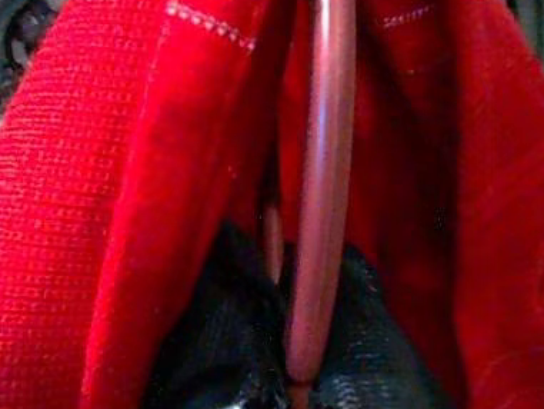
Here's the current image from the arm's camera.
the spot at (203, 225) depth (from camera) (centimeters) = 6.5
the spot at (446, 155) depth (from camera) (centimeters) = 9.5
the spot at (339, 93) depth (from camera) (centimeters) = 6.4
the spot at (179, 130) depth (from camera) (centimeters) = 6.2
